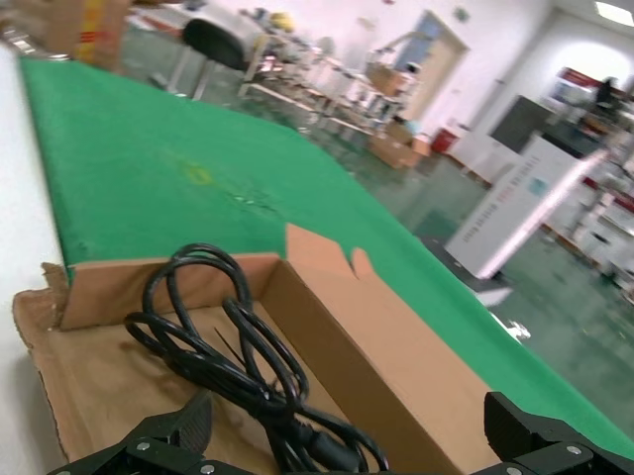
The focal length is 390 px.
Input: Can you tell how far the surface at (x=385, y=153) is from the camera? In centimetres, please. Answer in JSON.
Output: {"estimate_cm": 500.3}
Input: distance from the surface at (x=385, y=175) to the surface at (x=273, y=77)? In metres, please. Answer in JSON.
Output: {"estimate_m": 1.799}
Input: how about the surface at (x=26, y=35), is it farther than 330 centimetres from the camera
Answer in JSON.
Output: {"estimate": false}
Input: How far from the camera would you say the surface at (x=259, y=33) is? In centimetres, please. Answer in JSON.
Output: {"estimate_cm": 435.0}
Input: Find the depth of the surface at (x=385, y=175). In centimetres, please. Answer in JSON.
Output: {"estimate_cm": 436.1}
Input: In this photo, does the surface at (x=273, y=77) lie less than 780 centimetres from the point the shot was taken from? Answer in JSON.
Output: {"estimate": true}
